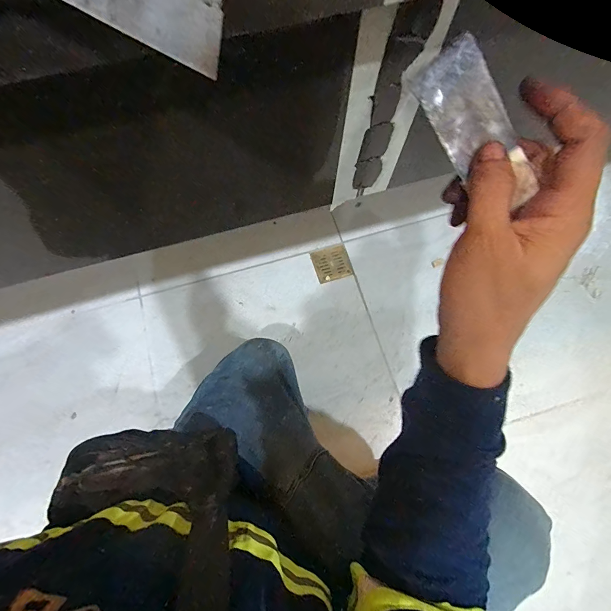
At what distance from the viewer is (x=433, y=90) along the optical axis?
0.197 m

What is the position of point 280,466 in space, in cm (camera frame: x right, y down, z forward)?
(-3.6, 23.2, 47.8)

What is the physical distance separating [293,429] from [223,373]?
0.189 m

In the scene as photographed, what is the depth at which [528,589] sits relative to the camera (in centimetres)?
32.4

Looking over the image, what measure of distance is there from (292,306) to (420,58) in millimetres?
755

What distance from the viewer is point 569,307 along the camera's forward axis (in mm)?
954

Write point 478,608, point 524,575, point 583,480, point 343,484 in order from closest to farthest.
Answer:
point 478,608 < point 524,575 < point 343,484 < point 583,480

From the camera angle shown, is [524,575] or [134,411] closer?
[524,575]

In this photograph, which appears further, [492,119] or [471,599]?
[471,599]

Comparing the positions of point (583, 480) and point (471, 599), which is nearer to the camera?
point (471, 599)

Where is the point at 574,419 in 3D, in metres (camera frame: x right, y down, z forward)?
(0.678, 0.286, 0.835)

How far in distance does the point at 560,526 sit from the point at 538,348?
0.433m

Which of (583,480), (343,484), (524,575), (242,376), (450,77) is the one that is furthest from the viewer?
(583,480)

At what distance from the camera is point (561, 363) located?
895 millimetres

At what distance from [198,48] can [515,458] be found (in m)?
1.070

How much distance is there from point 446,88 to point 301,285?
768 mm

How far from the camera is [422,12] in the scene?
0.584ft

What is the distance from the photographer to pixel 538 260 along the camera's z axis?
6.99 inches

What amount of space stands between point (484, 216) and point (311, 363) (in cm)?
73.6

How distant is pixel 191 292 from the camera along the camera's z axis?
0.942m

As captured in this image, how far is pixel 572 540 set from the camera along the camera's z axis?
78.0cm

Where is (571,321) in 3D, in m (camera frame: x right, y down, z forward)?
(0.754, 0.046, 0.938)

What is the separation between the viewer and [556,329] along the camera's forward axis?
0.942 meters
